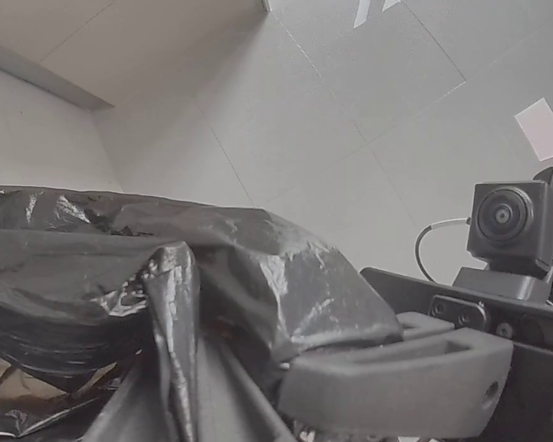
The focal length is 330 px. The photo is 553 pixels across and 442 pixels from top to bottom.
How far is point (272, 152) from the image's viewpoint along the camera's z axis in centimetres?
101.5

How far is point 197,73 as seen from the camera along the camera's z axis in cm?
102.7

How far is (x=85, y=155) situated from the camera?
928mm

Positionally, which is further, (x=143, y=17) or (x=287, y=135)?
(x=287, y=135)

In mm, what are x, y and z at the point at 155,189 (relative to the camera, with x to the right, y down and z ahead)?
(-406, -103, 1054)

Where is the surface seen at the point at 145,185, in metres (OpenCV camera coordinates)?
(-0.450, -0.115, 1.061)

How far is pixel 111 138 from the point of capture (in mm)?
1070

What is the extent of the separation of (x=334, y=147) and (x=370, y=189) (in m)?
0.164

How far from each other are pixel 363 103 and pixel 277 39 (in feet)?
1.160

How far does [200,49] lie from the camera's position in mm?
1020

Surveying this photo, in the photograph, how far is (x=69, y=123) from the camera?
90.8 centimetres

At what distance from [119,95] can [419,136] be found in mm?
1015

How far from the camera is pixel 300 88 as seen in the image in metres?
0.998

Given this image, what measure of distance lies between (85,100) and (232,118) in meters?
0.555

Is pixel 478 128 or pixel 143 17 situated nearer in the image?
pixel 143 17

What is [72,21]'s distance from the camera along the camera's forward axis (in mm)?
598

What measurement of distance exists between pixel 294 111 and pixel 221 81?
26.9 centimetres

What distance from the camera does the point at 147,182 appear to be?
3.478ft

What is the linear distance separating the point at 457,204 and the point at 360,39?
58.8 cm

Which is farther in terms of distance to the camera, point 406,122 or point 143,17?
point 406,122

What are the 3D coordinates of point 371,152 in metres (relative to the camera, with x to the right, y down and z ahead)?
(0.292, -0.197, 0.987)
